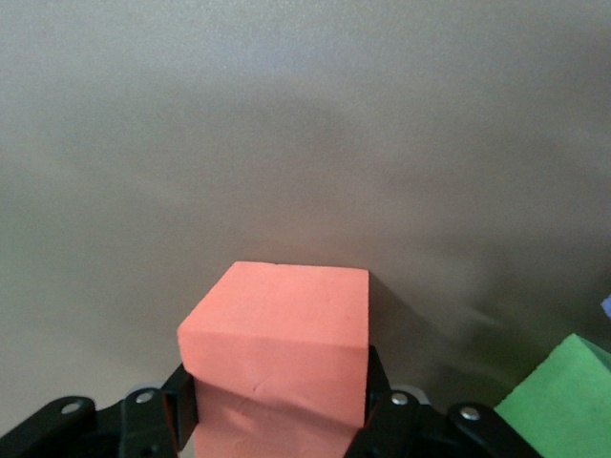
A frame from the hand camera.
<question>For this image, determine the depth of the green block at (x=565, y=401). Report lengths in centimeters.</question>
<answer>Maybe 14.3 cm.</answer>
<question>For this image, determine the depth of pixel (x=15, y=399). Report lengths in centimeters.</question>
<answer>Maybe 22.7 cm.</answer>
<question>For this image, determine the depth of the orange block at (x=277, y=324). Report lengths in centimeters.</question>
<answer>Maybe 11.9 cm.</answer>
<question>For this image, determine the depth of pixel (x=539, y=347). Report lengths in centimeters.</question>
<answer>Maybe 16.1 cm.</answer>
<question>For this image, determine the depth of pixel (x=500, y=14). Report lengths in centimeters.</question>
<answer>Maybe 12.8 cm.</answer>
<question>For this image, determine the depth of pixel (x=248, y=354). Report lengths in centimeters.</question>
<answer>Maybe 11.5 cm.</answer>
